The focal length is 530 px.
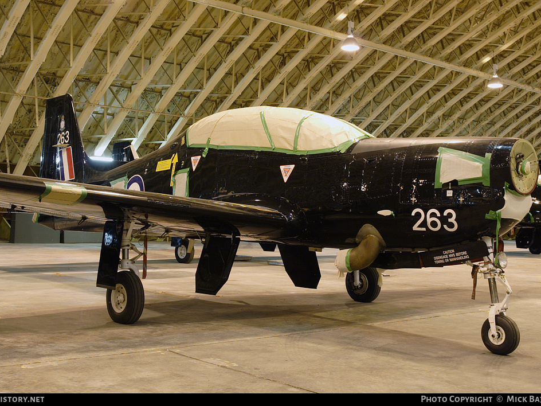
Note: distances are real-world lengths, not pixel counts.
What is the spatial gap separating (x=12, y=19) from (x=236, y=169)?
1157 centimetres

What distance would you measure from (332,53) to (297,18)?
258 centimetres

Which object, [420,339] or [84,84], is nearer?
[420,339]

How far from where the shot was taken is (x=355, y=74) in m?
26.6

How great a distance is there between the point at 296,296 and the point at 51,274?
15.4 feet

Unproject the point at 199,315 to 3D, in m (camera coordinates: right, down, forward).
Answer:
(-0.80, 1.26, 5.90)

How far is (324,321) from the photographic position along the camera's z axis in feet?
18.8

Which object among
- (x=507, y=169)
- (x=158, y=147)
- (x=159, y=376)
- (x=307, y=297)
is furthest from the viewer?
(x=158, y=147)

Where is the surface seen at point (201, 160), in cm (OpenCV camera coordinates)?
(-88, -55, 672)

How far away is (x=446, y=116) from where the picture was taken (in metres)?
33.1

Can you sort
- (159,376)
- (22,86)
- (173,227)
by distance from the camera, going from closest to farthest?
1. (159,376)
2. (173,227)
3. (22,86)

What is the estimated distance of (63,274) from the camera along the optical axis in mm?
9523

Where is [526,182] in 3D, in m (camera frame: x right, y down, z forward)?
(2.29, -0.18, 4.70)

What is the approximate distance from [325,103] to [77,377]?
2590 cm

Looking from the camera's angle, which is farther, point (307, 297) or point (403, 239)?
point (307, 297)

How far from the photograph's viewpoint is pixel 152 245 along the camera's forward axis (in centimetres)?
2191

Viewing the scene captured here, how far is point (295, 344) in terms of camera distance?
4.54 m

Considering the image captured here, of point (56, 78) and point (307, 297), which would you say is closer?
point (307, 297)

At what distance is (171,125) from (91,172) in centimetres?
1618

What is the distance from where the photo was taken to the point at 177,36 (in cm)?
1742

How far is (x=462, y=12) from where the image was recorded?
24160 mm

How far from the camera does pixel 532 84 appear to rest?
3017 cm

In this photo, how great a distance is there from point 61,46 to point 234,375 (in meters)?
18.6
